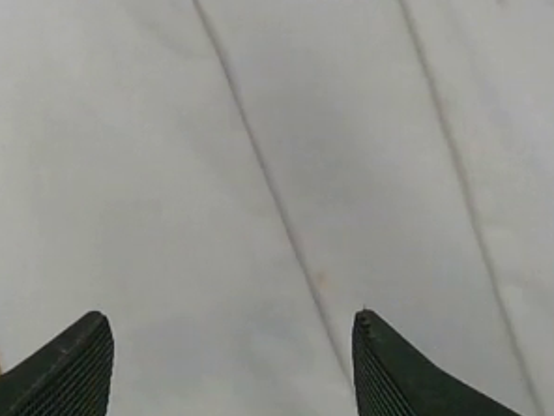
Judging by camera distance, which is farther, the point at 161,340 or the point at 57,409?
the point at 161,340

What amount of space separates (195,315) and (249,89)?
0.080 metres

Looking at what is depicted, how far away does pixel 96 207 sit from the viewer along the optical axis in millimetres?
258

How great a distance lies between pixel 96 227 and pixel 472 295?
0.131m

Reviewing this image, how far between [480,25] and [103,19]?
12.5cm

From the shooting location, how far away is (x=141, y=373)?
0.261m

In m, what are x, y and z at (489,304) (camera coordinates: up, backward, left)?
(-0.032, -0.243, -0.070)

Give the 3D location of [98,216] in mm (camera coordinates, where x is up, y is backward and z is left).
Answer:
(-3, -259, 63)

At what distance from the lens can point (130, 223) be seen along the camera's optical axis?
257 millimetres

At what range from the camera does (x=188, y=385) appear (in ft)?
0.848

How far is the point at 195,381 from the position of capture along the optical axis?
0.258m

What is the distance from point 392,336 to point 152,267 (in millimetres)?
142

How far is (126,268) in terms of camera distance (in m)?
0.259

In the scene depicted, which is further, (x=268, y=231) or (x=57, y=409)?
(x=268, y=231)

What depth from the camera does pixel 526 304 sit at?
0.243 m

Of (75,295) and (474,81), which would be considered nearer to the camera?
(474,81)

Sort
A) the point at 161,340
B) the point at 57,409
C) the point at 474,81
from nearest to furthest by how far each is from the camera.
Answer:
1. the point at 57,409
2. the point at 474,81
3. the point at 161,340

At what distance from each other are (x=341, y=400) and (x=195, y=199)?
0.280 feet

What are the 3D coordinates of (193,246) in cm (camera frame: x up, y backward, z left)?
(-1.3, -25.4, 2.9)

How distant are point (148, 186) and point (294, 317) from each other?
2.67 inches

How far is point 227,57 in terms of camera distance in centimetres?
24.7

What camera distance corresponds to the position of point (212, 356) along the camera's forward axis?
0.256m

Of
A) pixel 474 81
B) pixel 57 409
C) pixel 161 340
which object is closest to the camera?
pixel 57 409
